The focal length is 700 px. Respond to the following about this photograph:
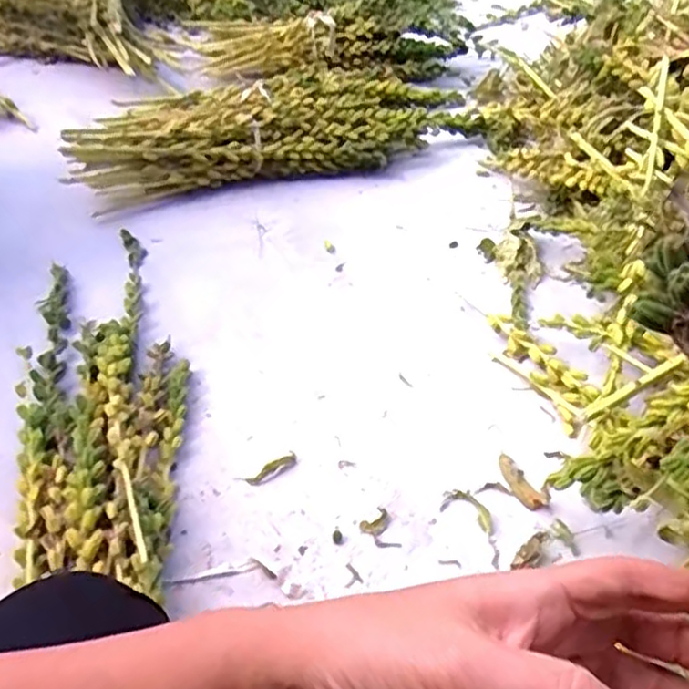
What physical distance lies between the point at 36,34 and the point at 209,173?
80.0cm

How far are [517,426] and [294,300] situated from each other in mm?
462

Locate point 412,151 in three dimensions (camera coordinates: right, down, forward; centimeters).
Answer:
(15.6, -44.3, 161.2)

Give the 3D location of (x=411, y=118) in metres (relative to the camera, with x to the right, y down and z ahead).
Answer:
(0.152, -0.514, 1.591)

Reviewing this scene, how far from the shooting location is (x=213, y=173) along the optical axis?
1.439 meters

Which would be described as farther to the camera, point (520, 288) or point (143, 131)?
point (143, 131)

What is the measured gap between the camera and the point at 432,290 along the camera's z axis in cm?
126.4

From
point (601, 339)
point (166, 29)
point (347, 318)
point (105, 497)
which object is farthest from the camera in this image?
point (166, 29)

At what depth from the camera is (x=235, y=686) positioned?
245 millimetres

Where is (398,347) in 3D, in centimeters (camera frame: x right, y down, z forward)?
(9.0, 0.5, 116.5)

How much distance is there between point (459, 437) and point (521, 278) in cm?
39.4

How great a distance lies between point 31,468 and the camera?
0.903 meters

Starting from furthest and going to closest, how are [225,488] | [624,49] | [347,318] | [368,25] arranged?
[368,25] > [624,49] > [347,318] > [225,488]

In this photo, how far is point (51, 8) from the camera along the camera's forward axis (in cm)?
175.8

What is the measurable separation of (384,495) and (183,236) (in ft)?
2.304

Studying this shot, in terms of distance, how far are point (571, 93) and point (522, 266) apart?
0.417 metres

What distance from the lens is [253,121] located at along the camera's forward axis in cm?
145.2

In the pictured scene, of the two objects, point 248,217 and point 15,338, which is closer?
point 15,338

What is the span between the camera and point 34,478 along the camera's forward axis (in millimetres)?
890

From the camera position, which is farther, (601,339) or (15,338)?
(15,338)

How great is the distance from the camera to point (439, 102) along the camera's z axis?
1.809m

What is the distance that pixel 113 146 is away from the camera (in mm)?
1368

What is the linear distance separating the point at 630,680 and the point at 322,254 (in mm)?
1115
